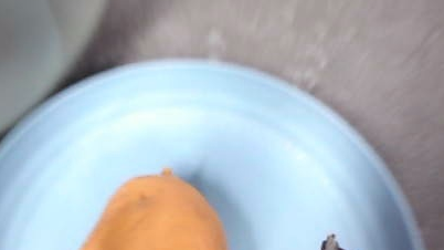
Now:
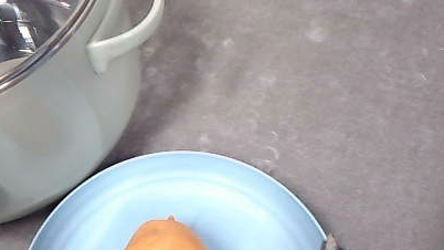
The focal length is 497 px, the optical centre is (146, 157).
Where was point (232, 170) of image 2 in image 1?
[258, 91]
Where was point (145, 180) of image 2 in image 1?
[128, 105]
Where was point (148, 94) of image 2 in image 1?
out of view
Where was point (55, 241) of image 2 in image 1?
[1, 198]
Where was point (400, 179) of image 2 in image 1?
out of view
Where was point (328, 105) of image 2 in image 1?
out of view
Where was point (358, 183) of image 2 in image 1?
out of view
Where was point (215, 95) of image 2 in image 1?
out of view
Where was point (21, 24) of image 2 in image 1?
out of view
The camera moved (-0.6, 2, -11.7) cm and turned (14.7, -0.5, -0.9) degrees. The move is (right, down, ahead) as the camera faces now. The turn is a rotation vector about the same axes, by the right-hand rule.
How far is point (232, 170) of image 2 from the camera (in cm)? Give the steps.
Match in image 1: (258, 91)
Lens distortion: small
With the camera's turn undone = (258, 91) rotated by (-14.7, 0.5, 0.9) degrees = (263, 221)
Parallax in y = 221 - 170 = 51 px
Pixels from centre = 221 - 157 = 64 px
Depth = (focal length * move down - pixels from centre * move ahead) / parallax = (497 * 2 - 64 * (-11.7)) / 51 = (994 - (-748.8)) / 51 = 1742.8 / 51 = 34.2 cm
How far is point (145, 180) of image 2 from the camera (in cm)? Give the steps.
Match in image 1: (128, 105)
Lens distortion: small
With the camera's turn undone = (128, 105) rotated by (-14.7, 0.5, 0.9) degrees = (132, 233)
Parallax in y = 233 - 180 = 53 px
Pixels from centre = 233 - 157 = 76 px
Depth = (focal length * move down - pixels from centre * move ahead) / parallax = (497 * 2 - 76 * (-11.7)) / 53 = (994 - (-889.2)) / 53 = 1883.2 / 53 = 35.5 cm
